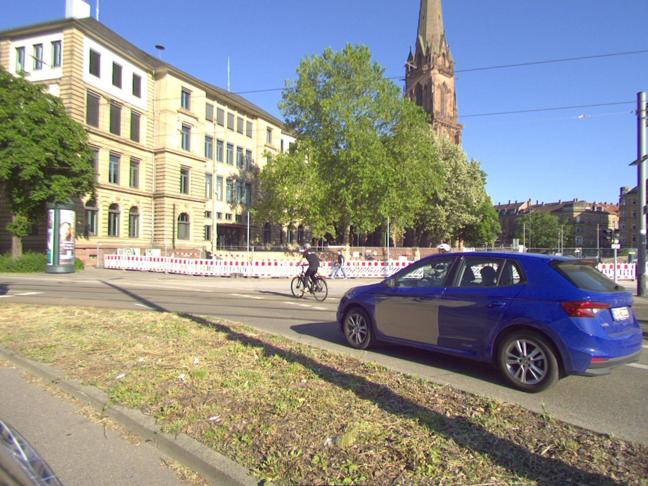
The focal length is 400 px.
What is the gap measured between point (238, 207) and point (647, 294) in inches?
1991

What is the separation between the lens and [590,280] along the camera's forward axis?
3.78 m

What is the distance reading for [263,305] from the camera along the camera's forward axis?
11641mm

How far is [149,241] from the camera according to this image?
41.6 m

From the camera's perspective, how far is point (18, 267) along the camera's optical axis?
85.7ft

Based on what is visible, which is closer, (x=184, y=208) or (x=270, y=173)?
(x=270, y=173)

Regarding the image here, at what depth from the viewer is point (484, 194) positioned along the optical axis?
4662 centimetres

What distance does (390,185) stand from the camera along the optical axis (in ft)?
113

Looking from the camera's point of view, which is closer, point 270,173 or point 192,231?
point 270,173

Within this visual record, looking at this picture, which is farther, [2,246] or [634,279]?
[2,246]

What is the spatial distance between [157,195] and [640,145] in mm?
38842

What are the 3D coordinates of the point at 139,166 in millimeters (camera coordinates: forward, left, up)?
(40888, 18315, 7457)

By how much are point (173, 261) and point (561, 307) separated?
88.1ft

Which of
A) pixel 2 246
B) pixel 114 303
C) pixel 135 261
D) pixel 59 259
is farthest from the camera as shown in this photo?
pixel 2 246

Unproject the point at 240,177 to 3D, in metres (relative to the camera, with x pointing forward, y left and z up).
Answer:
(52.41, 10.67, 8.13)

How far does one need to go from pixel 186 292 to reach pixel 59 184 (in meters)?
16.4

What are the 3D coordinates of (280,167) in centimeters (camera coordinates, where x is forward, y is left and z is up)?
(3534, 379, 643)

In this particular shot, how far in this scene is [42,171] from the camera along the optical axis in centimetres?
2870

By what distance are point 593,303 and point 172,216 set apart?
139 ft

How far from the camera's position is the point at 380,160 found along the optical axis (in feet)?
114

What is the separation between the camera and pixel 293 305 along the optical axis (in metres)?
11.5

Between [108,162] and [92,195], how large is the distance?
25.3 feet

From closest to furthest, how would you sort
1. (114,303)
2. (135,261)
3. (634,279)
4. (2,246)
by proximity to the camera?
1. (634,279)
2. (114,303)
3. (135,261)
4. (2,246)
